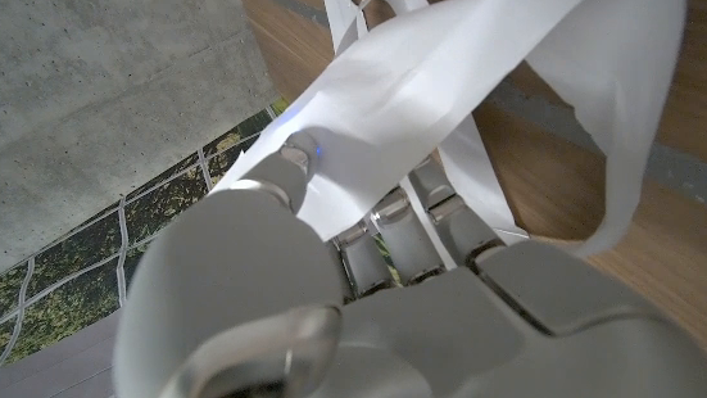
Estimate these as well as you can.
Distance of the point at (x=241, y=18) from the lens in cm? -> around 68.8 cm
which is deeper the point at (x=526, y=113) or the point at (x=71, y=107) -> the point at (x=71, y=107)
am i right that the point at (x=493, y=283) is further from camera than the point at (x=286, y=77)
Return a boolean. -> false
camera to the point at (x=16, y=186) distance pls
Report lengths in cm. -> around 59.9 cm
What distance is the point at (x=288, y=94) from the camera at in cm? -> around 72.2 cm
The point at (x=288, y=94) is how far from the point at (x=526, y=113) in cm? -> around 62.2 cm
